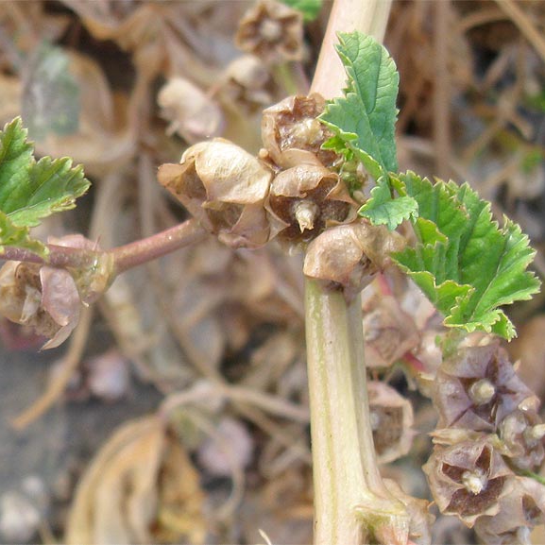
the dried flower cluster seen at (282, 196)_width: 1.9 centimeters
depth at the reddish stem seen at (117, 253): 10.2 centimeters
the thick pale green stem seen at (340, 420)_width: 0.5 centimeters
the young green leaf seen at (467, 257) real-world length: 1.6 centimeters
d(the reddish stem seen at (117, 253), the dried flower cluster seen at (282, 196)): 1.6 centimeters
